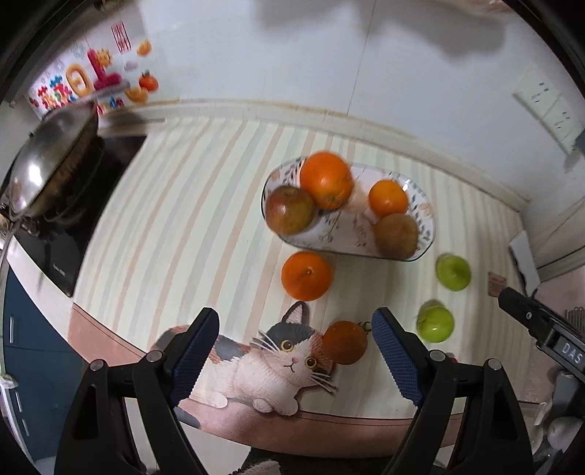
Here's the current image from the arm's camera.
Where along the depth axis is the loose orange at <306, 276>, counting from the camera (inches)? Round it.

10 in

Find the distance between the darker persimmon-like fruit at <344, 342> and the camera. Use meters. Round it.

0.24 m

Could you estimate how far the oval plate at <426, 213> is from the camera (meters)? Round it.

0.33 m

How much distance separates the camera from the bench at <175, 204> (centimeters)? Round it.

34 cm

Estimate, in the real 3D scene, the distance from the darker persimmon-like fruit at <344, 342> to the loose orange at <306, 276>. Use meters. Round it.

0.09 m

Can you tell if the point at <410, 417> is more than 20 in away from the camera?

No

